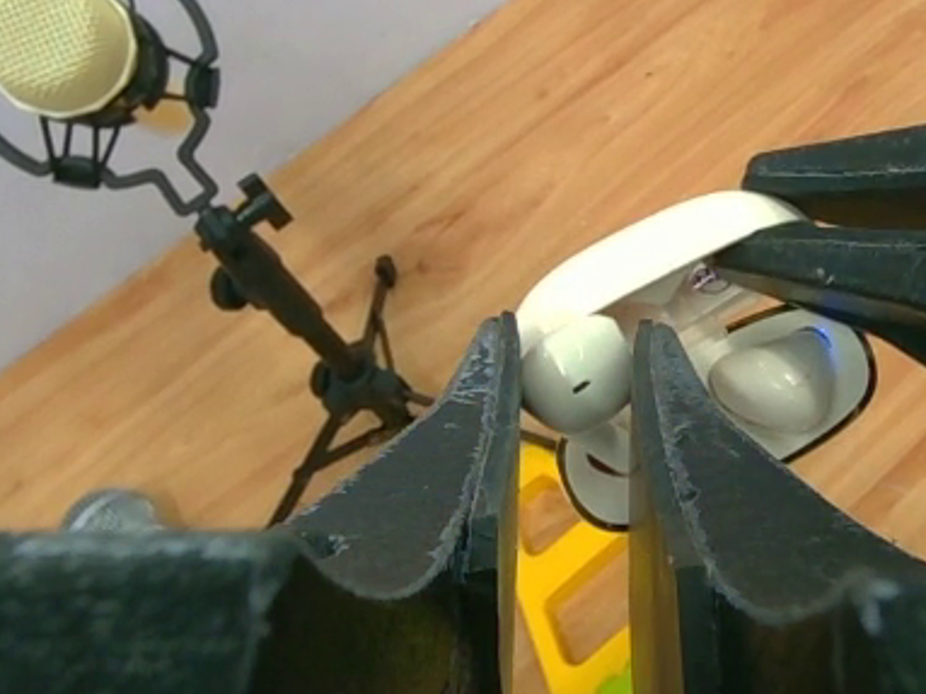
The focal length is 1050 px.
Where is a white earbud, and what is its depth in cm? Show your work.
Pixel: (767, 380)
Edges: (762, 346), (790, 431)
Size in pixels = sqrt((790 - 762)^2 + (431 - 346)^2) = 89 px
Real size ≈ 1.3 cm
Depth = focal length * real size / size in pixels = 1050 * 1.3 / 89 = 15.3 cm
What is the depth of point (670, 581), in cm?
7.3
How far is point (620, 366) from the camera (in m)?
0.146
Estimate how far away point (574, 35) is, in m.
0.715
